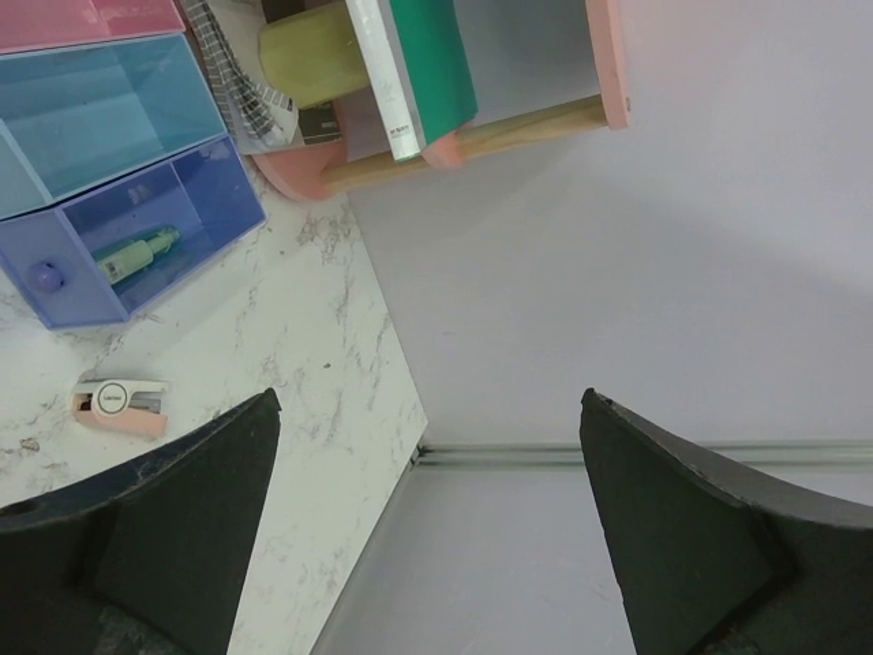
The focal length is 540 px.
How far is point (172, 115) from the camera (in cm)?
42.2
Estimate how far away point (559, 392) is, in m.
0.761
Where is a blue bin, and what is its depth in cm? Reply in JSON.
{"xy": [92, 115], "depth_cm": 38.9}
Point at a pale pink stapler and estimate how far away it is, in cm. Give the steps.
Location: (126, 405)
Edges: (118, 430), (121, 379)
Apparent size = √((121 - 118)² + (430 - 379)²) = 51 px
True size ≈ 3.5 cm
Depth = focal length · true size / apparent size = 540 · 3.5 / 51 = 37.1 cm
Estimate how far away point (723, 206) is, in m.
0.579
